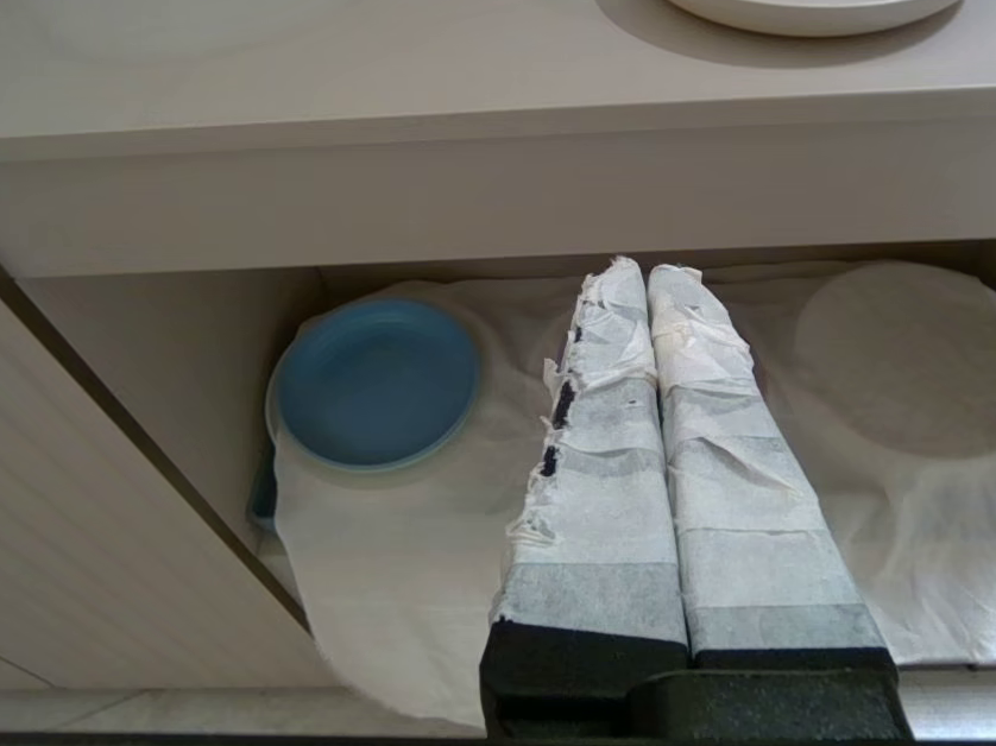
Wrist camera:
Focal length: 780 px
**If the crinkled white cloth at (414, 544) were slid to the blue plate at (377, 379), which way would it move in the image, down or up?
(A) up
(B) down**
A

**if the fingers only open to 8 cm, is the blue plate at (377, 379) too wide for them?
(A) No
(B) Yes**
B

